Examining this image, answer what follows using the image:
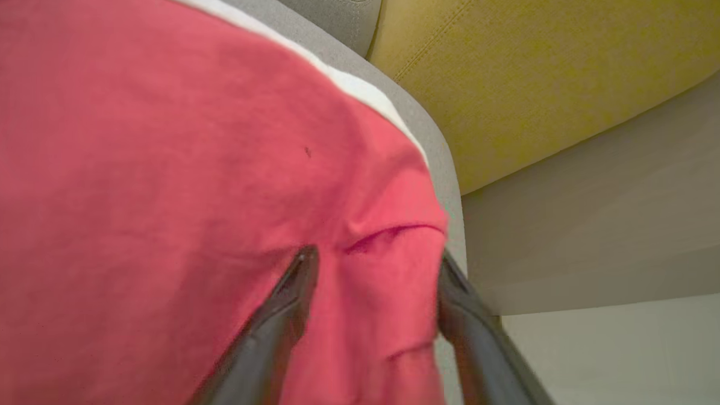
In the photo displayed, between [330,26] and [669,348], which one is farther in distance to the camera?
[669,348]

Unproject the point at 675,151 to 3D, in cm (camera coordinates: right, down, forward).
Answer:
(38.8, -6.4, 34.5)

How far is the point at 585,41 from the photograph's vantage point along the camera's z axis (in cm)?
30.4

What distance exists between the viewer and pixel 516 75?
1.133 feet

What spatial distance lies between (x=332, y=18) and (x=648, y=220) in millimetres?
460

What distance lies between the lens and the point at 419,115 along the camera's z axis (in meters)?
0.328

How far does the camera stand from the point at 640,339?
1.513ft

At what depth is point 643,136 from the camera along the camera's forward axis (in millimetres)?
378

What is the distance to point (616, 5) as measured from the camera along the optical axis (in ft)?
0.890

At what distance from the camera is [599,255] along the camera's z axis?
1.256 ft

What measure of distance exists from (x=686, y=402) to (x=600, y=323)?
161mm

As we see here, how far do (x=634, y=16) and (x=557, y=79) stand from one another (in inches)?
3.30

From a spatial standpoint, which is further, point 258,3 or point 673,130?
point 673,130

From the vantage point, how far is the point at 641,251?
34.6 centimetres

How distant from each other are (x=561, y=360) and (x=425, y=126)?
55.4 centimetres

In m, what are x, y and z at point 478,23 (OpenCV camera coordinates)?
(0.123, -0.184, 0.316)

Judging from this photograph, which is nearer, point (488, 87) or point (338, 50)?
point (338, 50)
